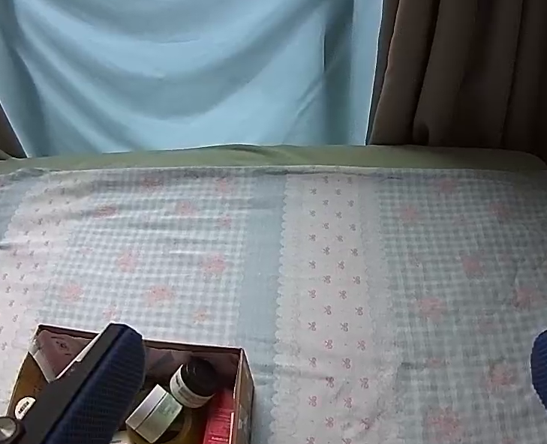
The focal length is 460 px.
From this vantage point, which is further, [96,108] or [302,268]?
[96,108]

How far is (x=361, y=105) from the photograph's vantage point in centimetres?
116.8

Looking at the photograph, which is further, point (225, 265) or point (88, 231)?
point (88, 231)

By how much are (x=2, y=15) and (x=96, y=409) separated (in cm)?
133.8

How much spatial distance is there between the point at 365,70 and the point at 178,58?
476 millimetres

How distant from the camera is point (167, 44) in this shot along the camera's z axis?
1.085 metres

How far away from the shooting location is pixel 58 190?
37.49 inches

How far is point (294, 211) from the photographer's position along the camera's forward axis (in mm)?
854

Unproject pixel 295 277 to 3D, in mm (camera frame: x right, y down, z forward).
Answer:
(35, 90, 748)

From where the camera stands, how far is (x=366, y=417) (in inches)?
22.38

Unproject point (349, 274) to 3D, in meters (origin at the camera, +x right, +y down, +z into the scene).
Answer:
(0.122, 0.085, 0.741)

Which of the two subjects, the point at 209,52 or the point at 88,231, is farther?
the point at 209,52

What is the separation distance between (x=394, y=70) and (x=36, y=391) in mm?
874

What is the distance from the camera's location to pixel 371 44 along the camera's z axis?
3.461ft

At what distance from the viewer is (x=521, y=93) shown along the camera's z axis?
35.12 inches

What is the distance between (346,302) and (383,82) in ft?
1.615

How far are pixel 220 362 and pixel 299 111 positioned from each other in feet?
2.577

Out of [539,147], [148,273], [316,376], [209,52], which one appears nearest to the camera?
[316,376]

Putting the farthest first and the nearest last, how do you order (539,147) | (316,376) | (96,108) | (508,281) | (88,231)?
1. (96,108)
2. (539,147)
3. (88,231)
4. (508,281)
5. (316,376)

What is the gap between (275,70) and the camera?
1.115 metres

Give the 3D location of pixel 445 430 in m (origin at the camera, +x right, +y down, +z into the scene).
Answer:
(0.218, 0.279, 0.534)

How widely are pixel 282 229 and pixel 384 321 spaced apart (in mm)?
257

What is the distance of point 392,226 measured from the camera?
0.802 metres
